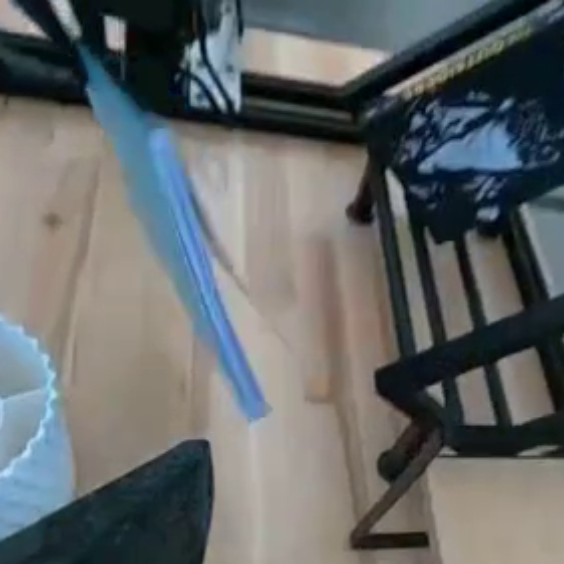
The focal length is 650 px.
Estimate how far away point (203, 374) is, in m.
0.51
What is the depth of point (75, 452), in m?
0.45
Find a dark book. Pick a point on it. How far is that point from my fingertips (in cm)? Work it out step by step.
Where the fingertips would meet: at (423, 470), depth ≈ 10.9 cm
Dark book: at (532, 109), depth ≈ 51.2 cm
Forward = object depth - fingertip depth = 51.2 - 10.9 = 40.3 cm
Right of the fingertips ≈ 12.6 cm
Down from the fingertips ≈ -21.6 cm
Total distance = √(forward² + right² + down²) = √(40.3² + 12.6² + (-21.6)²) = 47.4 cm
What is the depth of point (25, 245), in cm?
53.1
